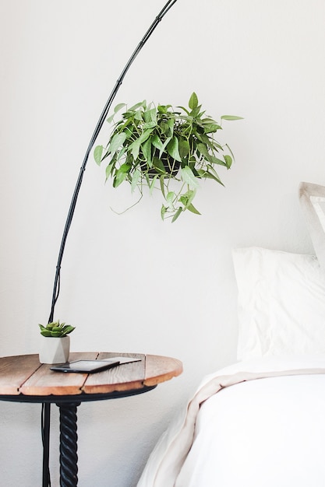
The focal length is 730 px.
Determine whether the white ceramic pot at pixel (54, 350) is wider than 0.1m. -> No.
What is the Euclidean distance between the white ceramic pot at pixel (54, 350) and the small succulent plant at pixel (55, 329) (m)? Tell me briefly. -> My estimate is 0.05m.
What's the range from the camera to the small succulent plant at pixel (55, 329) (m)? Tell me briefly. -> 1.82m from the camera.
